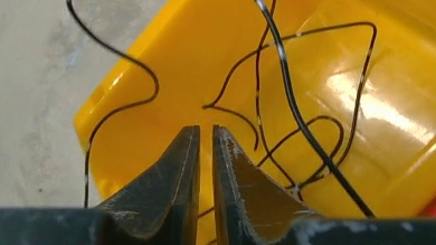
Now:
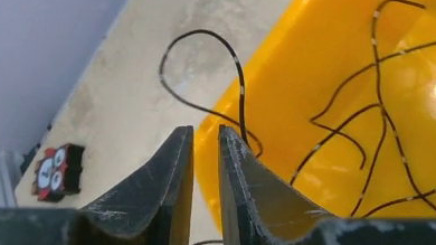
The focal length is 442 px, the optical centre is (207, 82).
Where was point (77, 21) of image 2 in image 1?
out of view
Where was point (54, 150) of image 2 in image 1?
out of view
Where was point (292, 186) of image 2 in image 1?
on the gripper
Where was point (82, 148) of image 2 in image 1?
out of view
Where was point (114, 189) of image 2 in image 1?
on the gripper
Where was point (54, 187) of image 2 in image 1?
out of view
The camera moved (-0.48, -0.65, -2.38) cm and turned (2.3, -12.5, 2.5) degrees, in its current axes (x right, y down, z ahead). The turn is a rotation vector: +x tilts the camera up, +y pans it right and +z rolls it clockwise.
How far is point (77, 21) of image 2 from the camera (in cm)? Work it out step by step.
In image 1: out of view, so can't triangulate
Depth ≈ 51.9 cm
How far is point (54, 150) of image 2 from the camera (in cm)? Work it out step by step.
In image 1: out of view, so can't triangulate
Depth ≈ 45.0 cm
